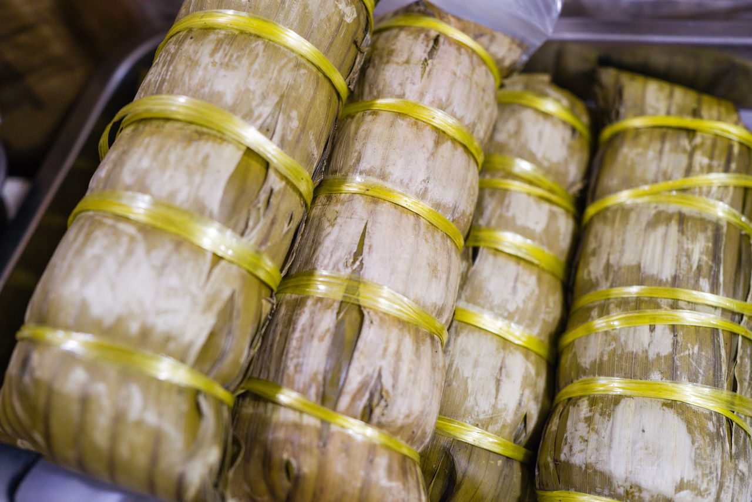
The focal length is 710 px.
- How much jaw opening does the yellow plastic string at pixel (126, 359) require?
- Approx. 0.6cm
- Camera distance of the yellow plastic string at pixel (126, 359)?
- Approx. 23.6cm
